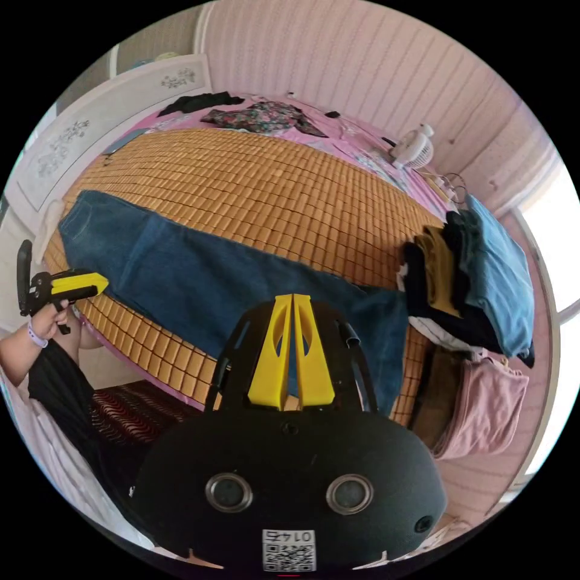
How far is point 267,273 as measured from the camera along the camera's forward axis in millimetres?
293

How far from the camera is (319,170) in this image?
0.449 m

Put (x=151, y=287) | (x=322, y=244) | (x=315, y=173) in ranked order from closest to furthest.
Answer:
(x=151, y=287), (x=322, y=244), (x=315, y=173)

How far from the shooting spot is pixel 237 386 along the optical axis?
2.43 inches

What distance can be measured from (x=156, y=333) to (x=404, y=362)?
1.563 ft

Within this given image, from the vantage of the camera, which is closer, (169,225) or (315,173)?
(169,225)

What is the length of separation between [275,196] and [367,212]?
25.7 centimetres

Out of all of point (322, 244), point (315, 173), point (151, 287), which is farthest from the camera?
point (315, 173)

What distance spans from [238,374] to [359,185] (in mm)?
613

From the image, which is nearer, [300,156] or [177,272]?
[177,272]

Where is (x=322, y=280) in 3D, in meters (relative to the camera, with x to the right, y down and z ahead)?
(0.057, -0.029, 0.305)

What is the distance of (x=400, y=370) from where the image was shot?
0.272 meters

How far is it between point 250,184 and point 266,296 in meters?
0.313

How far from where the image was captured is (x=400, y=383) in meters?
0.265

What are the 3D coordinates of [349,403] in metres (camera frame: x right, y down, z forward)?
(0.022, 0.041, 0.055)

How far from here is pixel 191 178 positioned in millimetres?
354

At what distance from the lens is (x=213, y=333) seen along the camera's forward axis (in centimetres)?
24.9

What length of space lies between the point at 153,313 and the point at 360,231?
0.478m

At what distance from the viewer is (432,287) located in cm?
26.9

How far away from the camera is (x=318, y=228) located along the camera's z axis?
0.361m

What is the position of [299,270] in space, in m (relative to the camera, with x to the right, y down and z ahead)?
(0.015, -0.045, 0.304)

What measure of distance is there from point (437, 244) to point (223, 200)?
486 mm

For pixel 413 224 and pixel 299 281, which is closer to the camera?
pixel 299 281
